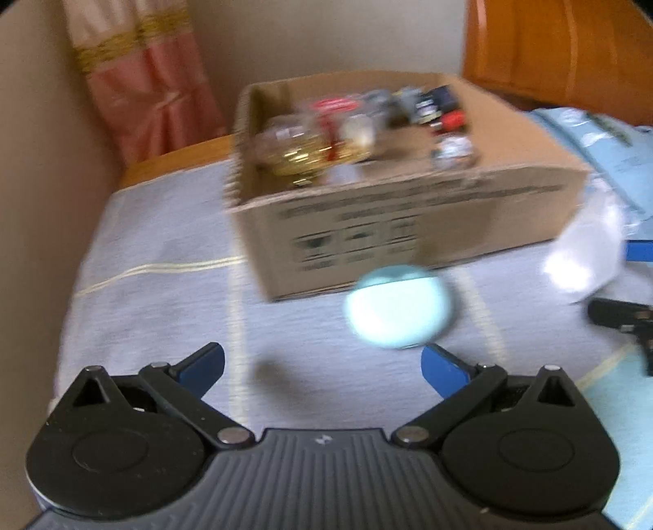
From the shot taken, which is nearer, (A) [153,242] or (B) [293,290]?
(B) [293,290]

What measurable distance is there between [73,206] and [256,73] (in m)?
0.588

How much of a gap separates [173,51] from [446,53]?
0.751 metres

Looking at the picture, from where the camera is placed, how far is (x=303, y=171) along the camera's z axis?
22.6 centimetres

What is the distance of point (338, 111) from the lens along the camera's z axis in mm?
253

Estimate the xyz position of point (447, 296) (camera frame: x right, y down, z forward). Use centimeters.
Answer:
(7.3, 1.2, 16.9)

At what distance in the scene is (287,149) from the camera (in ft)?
0.744

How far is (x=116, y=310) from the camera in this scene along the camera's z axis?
0.185 metres

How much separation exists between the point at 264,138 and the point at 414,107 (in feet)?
0.564

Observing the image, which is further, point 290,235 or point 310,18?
point 310,18

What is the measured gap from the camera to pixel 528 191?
0.512ft

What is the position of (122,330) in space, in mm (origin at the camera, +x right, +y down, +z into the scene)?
(-140, 39, 175)

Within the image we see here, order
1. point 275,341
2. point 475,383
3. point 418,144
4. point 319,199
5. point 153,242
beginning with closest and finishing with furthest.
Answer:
point 475,383, point 319,199, point 275,341, point 153,242, point 418,144

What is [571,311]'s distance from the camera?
0.169 metres

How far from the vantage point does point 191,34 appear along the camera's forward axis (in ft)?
1.454

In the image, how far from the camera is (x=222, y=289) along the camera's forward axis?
0.647 ft

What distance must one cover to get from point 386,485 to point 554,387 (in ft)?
0.223

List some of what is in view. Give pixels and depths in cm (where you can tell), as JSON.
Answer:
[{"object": "mint-green rounded case", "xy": [398, 312], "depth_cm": 16.0}, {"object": "cardboard box", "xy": [408, 212], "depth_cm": 15.3}, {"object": "bottle", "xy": [584, 253]}]
